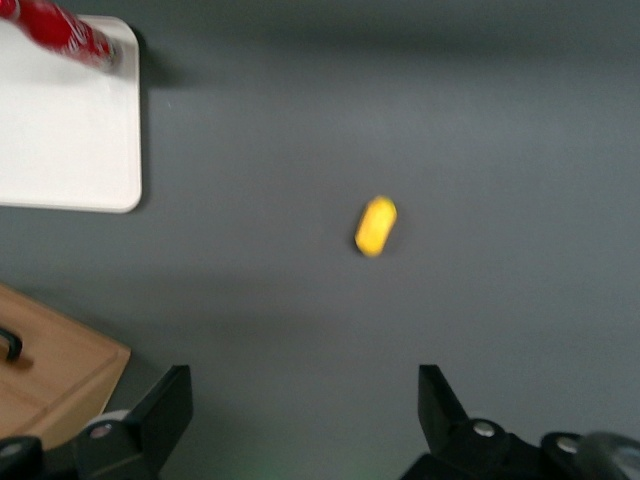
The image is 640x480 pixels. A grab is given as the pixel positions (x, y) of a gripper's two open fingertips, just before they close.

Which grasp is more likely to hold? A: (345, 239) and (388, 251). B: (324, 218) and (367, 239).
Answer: A

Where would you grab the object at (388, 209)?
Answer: [[355, 218], [392, 232]]

